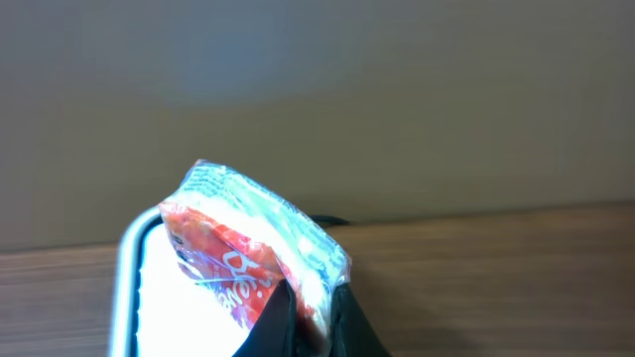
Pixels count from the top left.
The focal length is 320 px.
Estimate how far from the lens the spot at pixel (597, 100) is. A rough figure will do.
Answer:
8 in
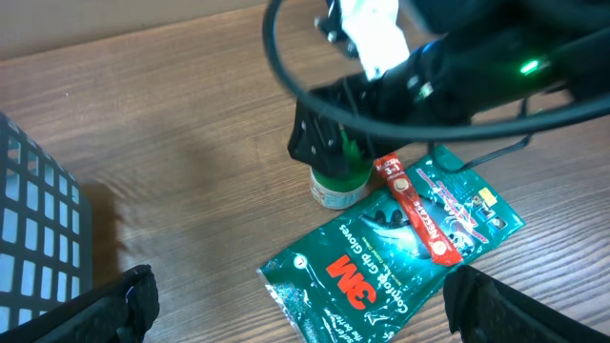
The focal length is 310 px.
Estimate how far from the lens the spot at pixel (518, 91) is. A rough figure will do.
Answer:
7 in
